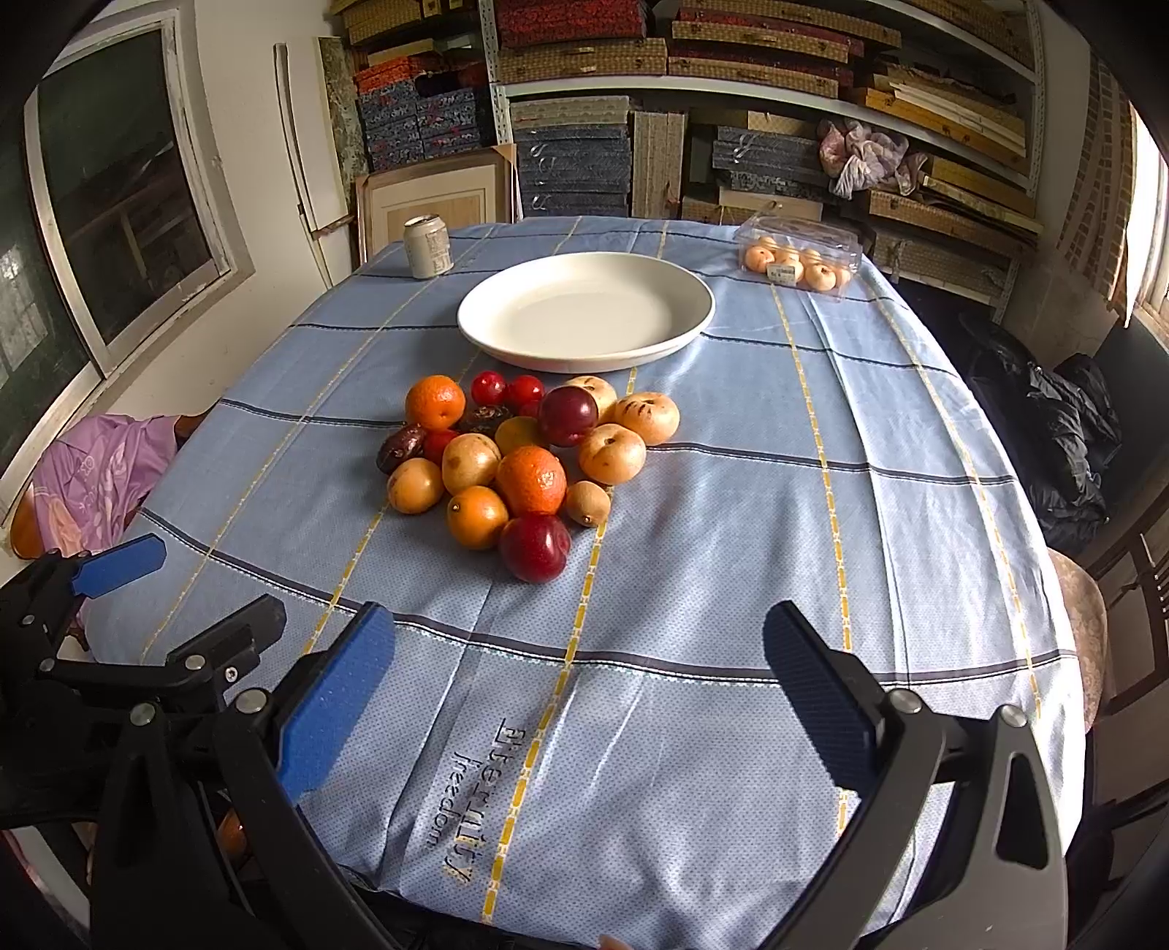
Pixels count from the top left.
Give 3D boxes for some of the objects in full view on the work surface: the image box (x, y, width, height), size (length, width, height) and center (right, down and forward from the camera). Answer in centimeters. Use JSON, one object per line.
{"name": "red cherry", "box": [498, 514, 73, 69], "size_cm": [3.7, 3.2, 3.1], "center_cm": [-2.8, 4.5, 25.1]}
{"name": "orange citrus fruit", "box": [446, 485, 63, 65], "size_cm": [3.2, 2.9, 3.4], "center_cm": [-6.3, 3.1, 26.4]}
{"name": "yellow round pear", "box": [613, 392, 67, 53], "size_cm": [3.9, 3.9, 3.2], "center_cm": [4.7, -3.8, 32.0]}

